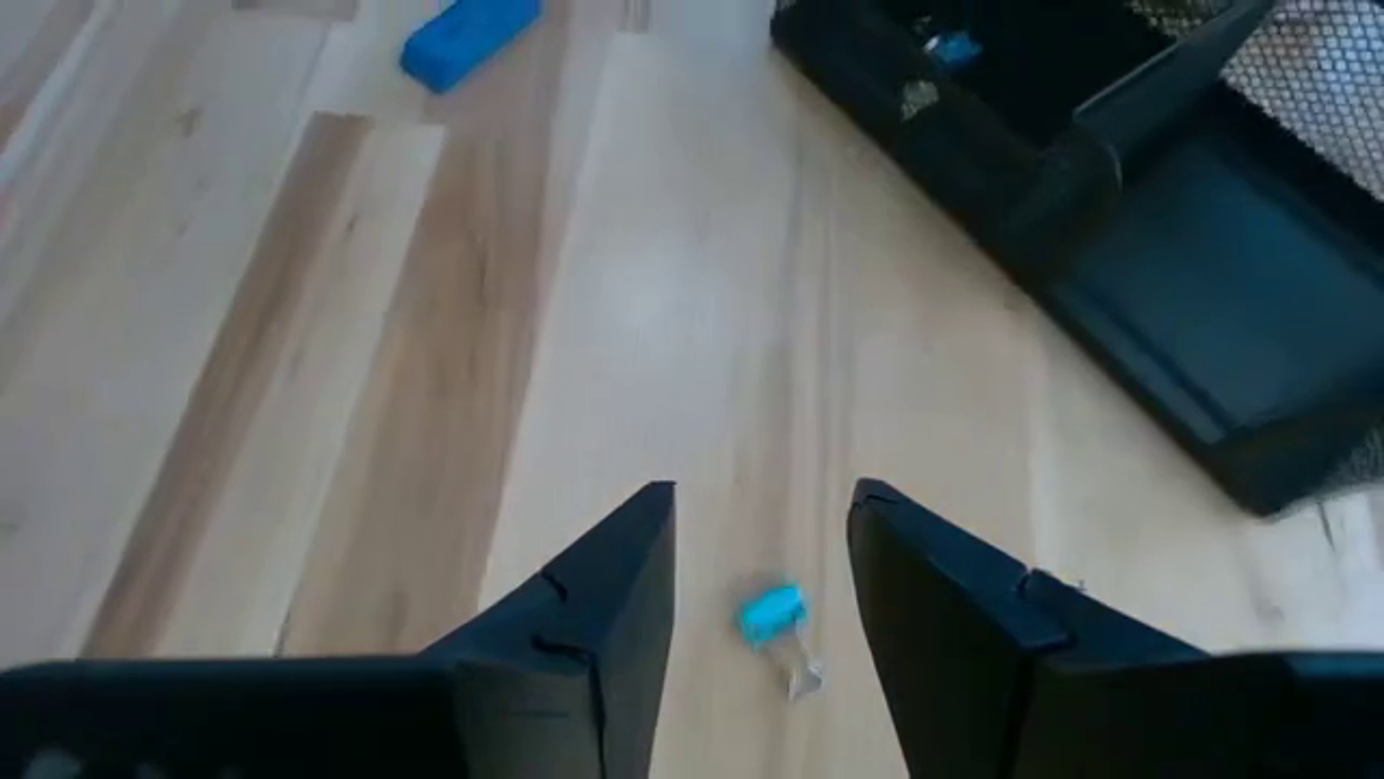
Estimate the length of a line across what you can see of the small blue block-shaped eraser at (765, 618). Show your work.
Physical span ≈ 1.6 cm
Opposite edges: (743, 631), (803, 598)
Apparent span = √((803 - 743)² + (631 - 598)²) = 68 px
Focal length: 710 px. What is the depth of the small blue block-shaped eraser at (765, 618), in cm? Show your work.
Depth = focal length · physical span / apparent span = 710 · 1.6 / 68 = 16.7 cm
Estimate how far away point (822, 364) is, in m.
0.192
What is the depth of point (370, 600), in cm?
16.6
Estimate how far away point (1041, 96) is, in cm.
21.1
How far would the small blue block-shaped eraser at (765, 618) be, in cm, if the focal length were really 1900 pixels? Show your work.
Depth = focal length · physical span / apparent span = 1900 · 1.6 / 68 = 44.7 cm
